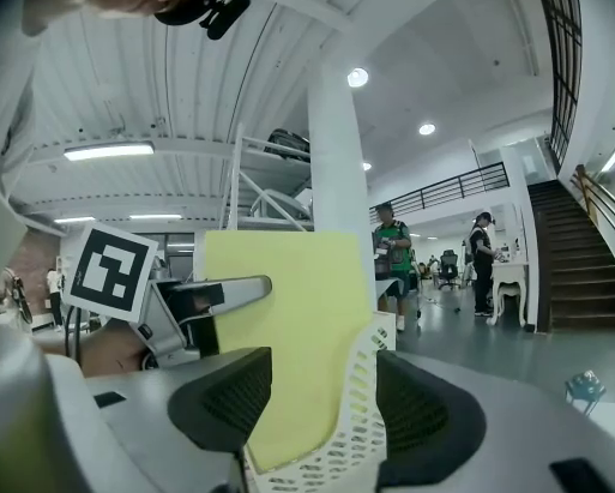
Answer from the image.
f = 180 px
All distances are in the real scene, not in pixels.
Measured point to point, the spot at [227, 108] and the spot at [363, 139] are 18.4 feet apart.
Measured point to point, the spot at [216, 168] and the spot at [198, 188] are 3.0 feet apart.
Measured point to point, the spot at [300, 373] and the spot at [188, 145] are 9.2 feet apart.
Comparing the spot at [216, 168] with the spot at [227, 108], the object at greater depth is the spot at [216, 168].
